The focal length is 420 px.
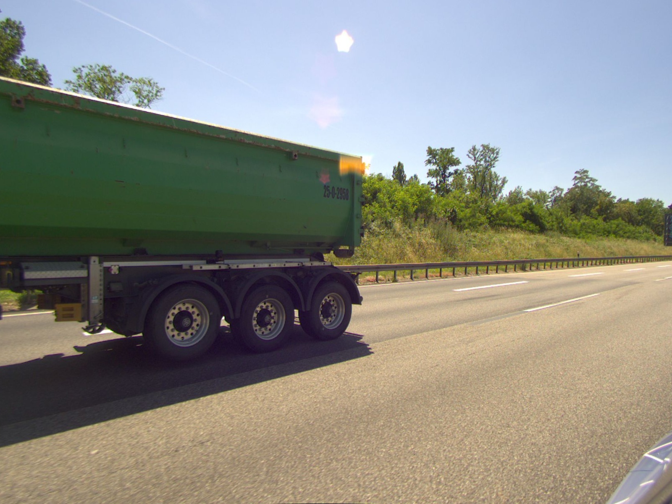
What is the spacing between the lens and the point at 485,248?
3269 centimetres

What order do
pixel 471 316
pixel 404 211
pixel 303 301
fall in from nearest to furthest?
pixel 303 301 < pixel 471 316 < pixel 404 211

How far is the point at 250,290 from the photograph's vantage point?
6102 millimetres

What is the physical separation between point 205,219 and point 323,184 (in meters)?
2.14

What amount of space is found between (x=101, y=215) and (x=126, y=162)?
2.18 feet

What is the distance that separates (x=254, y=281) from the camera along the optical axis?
6626mm

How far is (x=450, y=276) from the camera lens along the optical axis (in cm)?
2146

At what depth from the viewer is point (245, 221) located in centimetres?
607

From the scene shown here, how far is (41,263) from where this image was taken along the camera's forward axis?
4649 mm

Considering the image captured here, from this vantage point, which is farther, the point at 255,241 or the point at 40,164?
the point at 255,241

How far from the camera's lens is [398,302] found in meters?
11.6

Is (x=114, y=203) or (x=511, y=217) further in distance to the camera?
(x=511, y=217)

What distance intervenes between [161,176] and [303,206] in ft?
7.62

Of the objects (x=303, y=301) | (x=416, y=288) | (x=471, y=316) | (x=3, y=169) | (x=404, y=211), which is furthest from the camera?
(x=404, y=211)

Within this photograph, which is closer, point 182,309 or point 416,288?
point 182,309

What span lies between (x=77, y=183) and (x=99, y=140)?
54 centimetres

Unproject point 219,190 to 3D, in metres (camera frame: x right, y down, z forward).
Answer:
(-1.60, -0.81, 5.64)

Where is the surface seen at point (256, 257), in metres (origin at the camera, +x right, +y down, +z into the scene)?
(-1.28, 0.08, 6.65)

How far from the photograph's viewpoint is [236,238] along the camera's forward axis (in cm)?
654

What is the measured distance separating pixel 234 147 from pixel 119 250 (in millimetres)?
2051

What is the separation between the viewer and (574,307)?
422 inches

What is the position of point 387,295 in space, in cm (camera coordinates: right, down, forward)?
(162, 132, 1327)

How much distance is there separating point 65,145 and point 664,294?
53.5 feet
